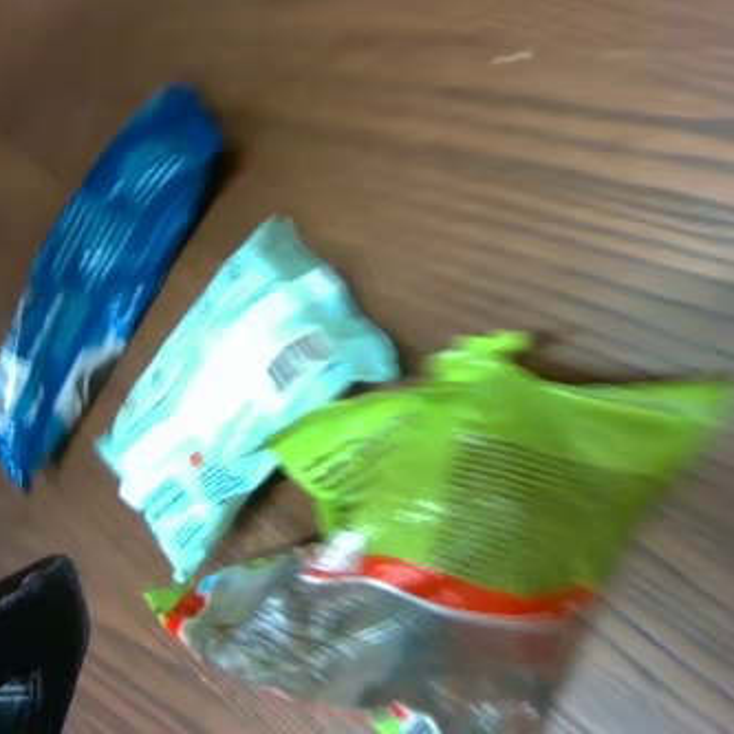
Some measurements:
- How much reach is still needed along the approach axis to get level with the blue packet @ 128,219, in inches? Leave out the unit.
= 8.1
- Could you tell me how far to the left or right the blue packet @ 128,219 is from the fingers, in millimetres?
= left 121
